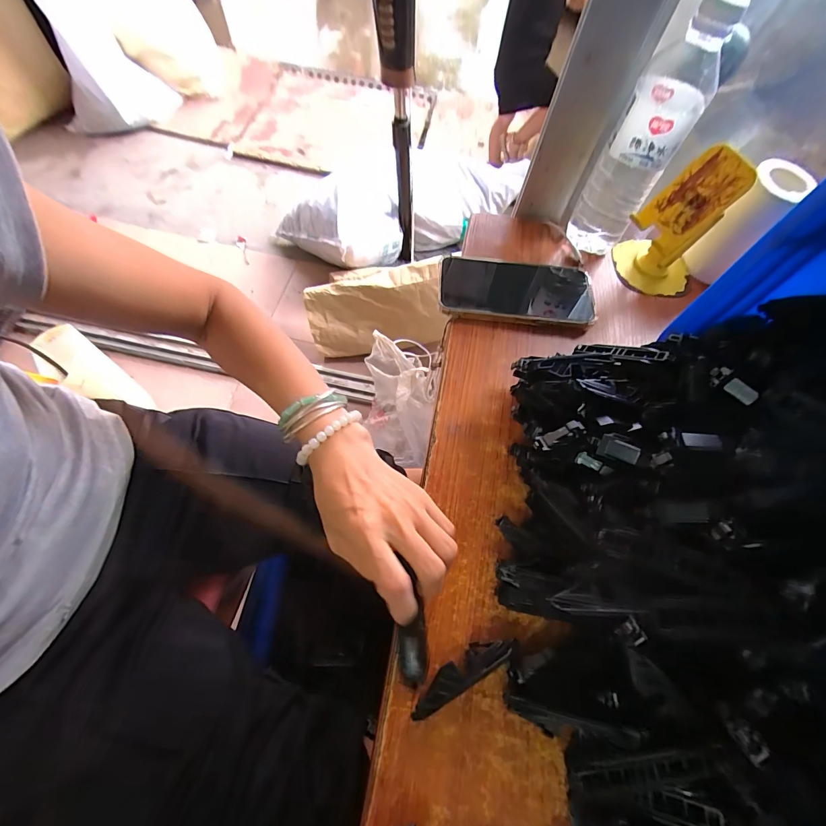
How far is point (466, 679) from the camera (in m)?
0.246
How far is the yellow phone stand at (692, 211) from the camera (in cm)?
41.0
